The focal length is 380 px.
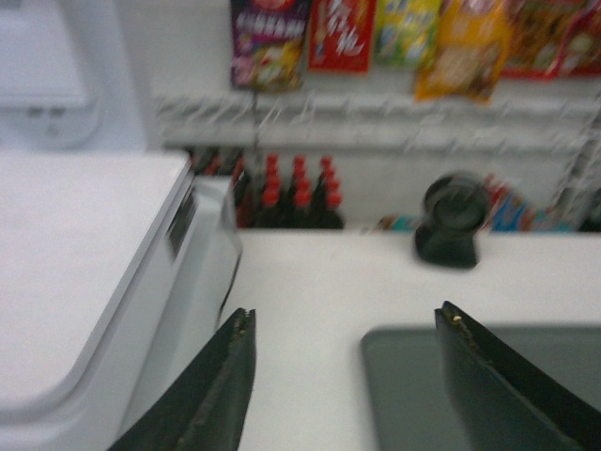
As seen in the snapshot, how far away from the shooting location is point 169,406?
0.221 ft

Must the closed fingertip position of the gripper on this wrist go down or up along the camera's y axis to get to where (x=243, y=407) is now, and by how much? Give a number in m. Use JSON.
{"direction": "down", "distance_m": 0.021}

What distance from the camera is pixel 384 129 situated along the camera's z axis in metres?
0.981

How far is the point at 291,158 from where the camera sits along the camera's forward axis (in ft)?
3.299

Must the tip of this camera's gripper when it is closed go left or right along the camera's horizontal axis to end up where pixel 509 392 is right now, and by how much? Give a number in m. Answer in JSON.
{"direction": "right", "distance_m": 0.029}

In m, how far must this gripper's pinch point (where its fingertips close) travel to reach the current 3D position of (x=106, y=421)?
0.182

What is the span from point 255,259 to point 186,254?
175 mm

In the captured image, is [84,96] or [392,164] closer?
[84,96]

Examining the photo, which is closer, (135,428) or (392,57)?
(135,428)

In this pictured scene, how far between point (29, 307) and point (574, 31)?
3.598 feet

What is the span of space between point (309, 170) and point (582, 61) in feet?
2.250

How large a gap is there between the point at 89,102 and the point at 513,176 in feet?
3.448

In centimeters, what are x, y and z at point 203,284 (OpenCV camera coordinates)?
(-10.6, 4.9, 37.9)

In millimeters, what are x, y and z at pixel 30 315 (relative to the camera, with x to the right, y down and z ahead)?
(-153, 44, 207)

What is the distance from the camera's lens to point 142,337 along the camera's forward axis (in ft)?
0.854

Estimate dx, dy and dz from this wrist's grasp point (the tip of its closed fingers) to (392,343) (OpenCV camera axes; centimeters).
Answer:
(8.5, 10.1, 33.4)

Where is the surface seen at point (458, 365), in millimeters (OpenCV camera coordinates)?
(35, 31, 90)

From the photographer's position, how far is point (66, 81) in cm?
39.0

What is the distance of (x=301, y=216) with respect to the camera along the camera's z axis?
0.808 meters

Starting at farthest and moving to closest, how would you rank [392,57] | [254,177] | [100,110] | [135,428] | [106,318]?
[254,177] > [392,57] > [100,110] > [106,318] > [135,428]

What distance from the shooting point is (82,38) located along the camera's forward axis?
0.390 meters

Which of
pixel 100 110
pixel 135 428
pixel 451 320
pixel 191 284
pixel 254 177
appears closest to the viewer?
pixel 135 428

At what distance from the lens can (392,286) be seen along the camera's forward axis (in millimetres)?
525

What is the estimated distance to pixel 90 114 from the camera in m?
0.429

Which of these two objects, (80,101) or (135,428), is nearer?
(135,428)

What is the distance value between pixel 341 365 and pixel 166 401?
1.209 ft

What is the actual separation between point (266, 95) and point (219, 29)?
17.2 cm
